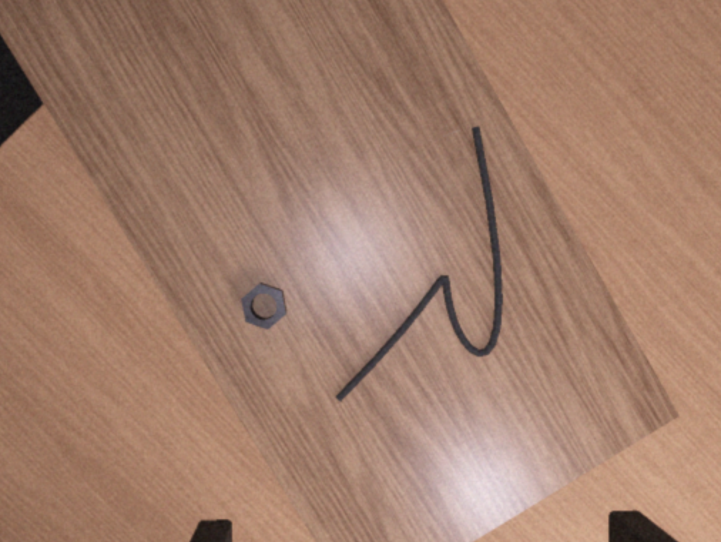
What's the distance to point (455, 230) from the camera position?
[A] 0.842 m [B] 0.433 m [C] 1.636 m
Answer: [B] 0.433 m
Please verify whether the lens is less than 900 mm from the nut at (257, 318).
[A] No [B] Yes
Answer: [B] Yes
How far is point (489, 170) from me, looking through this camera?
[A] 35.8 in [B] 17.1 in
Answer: [B] 17.1 in
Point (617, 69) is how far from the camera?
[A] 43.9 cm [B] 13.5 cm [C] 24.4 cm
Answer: [A] 43.9 cm
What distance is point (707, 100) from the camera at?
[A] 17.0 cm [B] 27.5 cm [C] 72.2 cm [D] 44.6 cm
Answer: [D] 44.6 cm
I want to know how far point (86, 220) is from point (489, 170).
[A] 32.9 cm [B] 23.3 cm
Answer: [A] 32.9 cm
